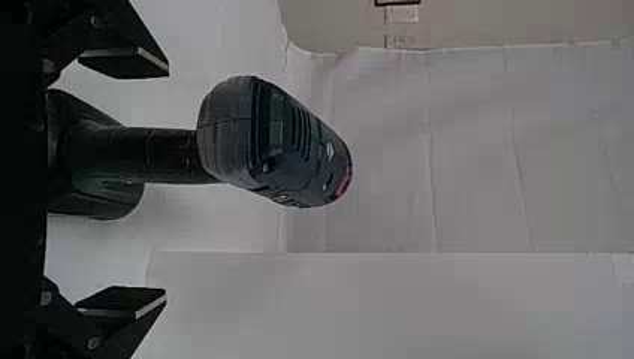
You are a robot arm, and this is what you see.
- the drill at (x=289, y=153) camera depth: 12.6cm
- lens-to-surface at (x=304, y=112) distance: 14.1cm
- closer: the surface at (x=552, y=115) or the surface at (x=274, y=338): The surface at (x=274, y=338)
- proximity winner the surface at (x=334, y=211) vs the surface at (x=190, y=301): The surface at (x=190, y=301)
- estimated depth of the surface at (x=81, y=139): 16.1cm
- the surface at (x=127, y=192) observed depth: 20.5cm
